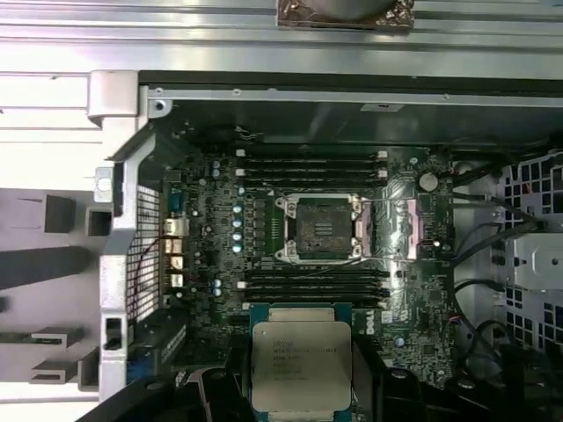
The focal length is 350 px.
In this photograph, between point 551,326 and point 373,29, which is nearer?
point 551,326

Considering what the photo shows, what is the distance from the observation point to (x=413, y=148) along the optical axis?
0.382 meters

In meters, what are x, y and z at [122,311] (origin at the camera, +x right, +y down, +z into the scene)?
(-0.099, 0.060, 0.218)

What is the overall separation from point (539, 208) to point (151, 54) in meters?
0.442

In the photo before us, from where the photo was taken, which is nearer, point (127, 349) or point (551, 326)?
point (127, 349)

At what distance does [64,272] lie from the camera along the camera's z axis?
35.0cm

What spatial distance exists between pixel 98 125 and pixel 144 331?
0.164 meters

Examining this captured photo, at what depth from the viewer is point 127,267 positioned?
22.0 centimetres

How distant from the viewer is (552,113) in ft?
0.832

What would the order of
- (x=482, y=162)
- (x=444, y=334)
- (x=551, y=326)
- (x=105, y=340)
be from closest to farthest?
(x=105, y=340) < (x=551, y=326) < (x=444, y=334) < (x=482, y=162)

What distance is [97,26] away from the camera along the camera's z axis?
39.3 centimetres

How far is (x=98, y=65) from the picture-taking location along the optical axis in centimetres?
39.1

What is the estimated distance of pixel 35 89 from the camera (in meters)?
0.388

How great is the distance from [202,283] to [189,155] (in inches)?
5.42

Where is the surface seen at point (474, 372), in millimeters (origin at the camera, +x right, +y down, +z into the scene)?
(215, 173, 382)

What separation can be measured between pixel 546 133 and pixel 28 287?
1.795 ft

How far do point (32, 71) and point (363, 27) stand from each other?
38.1 cm

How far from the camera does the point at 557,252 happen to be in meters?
0.298

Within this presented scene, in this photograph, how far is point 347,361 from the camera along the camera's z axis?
14.9cm

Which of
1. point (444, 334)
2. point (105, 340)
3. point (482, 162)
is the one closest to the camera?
point (105, 340)

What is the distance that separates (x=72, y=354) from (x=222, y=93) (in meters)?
0.330

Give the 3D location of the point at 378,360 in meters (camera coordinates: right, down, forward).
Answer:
(0.036, 0.053, 0.128)
